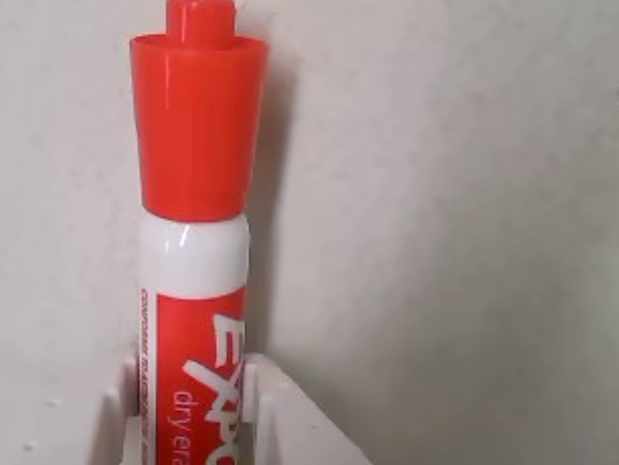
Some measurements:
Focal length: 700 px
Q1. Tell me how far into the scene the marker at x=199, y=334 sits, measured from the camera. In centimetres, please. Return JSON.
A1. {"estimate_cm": 12}

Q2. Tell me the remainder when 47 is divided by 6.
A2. The remainder is 5.

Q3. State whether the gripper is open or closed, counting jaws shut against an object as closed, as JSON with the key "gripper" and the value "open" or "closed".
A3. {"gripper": "closed"}

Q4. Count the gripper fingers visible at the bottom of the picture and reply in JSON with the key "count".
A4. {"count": 2}

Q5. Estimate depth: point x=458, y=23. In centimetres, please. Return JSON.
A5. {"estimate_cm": 12}

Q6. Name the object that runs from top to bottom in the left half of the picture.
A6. It is a red and white Expo dry erase marker.

